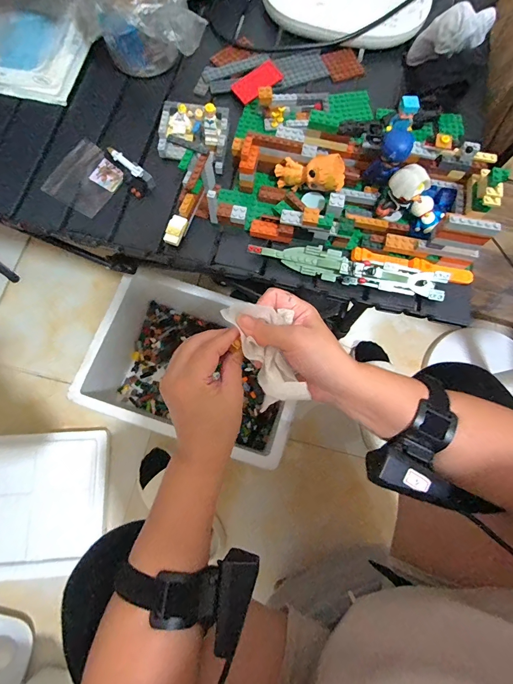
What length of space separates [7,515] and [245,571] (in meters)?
0.685

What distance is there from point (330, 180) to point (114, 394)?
2.175 feet

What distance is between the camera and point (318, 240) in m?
0.395

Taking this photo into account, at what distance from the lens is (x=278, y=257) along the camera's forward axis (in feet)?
1.233

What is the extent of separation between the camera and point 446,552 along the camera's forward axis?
1.355 feet

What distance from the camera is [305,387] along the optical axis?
0.303m

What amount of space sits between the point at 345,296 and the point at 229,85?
323mm

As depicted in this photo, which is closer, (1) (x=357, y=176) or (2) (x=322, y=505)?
(1) (x=357, y=176)

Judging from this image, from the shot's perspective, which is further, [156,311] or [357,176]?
[156,311]

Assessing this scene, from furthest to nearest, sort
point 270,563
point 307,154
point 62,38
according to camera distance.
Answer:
point 270,563 > point 62,38 > point 307,154

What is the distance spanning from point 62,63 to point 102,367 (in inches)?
18.85

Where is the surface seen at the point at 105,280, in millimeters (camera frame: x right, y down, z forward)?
(-386, -156, 866)

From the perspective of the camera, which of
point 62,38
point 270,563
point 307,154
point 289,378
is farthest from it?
point 270,563

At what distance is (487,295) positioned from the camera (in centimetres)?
75.9

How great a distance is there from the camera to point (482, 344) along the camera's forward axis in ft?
2.820

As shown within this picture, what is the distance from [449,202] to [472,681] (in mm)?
425

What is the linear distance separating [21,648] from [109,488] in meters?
0.321

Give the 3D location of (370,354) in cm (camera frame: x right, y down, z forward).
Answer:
(28.5, 3.0, 84.9)

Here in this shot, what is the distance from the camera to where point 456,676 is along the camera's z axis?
0.227 meters

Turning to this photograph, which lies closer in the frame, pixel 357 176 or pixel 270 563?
pixel 357 176

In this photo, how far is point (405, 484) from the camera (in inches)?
11.64

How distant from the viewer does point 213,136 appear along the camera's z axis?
1.333 feet

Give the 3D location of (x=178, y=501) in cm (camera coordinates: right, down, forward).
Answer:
(-6.6, 13.5, 28.6)
